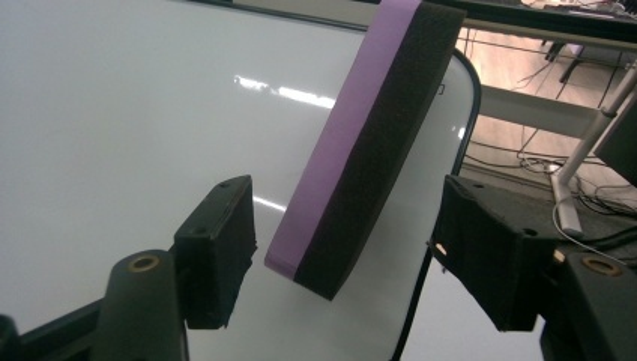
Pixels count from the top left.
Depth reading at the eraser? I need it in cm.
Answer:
11.8 centimeters.
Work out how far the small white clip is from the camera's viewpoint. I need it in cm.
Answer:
Not found.
